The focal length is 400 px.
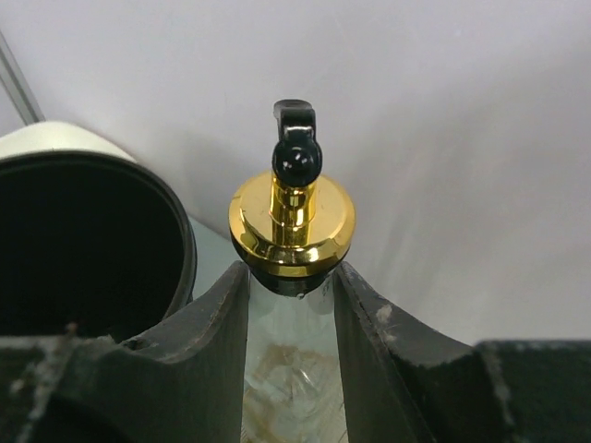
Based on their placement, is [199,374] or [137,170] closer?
[199,374]

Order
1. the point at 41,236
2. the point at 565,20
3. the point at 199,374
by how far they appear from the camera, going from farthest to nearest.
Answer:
1. the point at 41,236
2. the point at 565,20
3. the point at 199,374

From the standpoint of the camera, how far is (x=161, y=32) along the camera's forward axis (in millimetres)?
419

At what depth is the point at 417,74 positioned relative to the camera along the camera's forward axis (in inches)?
11.48

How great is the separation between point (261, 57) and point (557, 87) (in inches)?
9.30

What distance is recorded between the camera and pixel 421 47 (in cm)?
27.8

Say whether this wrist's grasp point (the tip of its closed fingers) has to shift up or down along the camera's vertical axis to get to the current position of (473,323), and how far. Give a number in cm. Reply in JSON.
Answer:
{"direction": "down", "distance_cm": 9.3}

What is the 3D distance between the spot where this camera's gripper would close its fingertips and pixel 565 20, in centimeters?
21.7

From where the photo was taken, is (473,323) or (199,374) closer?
(199,374)

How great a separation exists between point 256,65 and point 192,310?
324 mm

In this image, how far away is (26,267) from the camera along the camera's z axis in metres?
0.380

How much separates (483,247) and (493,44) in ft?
0.582

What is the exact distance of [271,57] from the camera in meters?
0.357

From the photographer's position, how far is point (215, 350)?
0.257 ft

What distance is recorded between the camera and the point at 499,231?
336mm

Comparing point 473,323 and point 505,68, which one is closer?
point 505,68

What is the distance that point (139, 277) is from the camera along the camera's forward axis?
421 millimetres

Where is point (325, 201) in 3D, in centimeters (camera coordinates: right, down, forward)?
(0.8, -0.6, 11.3)

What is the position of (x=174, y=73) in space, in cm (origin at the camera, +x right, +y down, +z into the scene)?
(-13.8, -16.8, 44.8)

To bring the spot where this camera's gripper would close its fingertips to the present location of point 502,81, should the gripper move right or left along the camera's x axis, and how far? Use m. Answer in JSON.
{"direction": "right", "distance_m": 0.139}

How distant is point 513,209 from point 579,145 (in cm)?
6.9

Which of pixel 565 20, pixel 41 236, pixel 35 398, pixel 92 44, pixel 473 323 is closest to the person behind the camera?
pixel 35 398

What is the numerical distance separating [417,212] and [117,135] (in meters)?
0.481

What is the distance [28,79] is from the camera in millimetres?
684

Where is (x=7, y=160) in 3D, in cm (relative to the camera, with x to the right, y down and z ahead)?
(-24.0, -5.1, 32.7)

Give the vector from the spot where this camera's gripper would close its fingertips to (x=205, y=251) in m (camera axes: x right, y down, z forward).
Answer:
(-0.136, 0.028, 0.456)

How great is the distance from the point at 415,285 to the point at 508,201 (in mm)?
160
